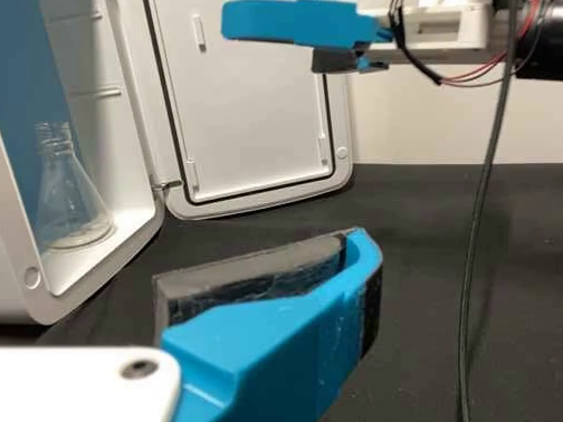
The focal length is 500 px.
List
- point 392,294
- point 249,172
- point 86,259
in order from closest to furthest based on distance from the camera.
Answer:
point 392,294 → point 86,259 → point 249,172

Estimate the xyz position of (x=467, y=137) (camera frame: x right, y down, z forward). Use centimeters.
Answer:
(26.7, -10.5, 71.1)

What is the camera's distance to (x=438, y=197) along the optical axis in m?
0.634

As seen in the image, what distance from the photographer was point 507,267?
0.456 m

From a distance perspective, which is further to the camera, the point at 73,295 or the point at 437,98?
the point at 437,98

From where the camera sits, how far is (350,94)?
0.752 metres

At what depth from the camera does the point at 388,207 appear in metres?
0.626

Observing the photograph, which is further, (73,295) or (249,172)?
(249,172)

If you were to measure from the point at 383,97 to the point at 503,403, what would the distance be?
1.685 ft

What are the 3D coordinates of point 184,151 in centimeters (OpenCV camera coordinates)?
(-12.2, -7.6, 63.2)

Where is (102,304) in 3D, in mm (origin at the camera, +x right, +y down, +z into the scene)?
(-173, 90, 494)

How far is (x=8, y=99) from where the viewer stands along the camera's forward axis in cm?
52.1

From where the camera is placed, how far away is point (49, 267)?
527 mm

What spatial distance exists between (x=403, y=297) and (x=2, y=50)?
461 millimetres

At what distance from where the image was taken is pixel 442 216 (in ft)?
1.899

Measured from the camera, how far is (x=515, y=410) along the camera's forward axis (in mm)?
304

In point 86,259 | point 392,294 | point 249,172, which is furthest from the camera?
point 249,172

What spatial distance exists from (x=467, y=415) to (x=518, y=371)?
58mm

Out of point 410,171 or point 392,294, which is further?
point 410,171

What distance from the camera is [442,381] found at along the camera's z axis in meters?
0.334

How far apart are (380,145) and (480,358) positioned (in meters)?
0.465

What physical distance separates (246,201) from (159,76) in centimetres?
19.0

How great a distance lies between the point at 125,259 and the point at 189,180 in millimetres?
133
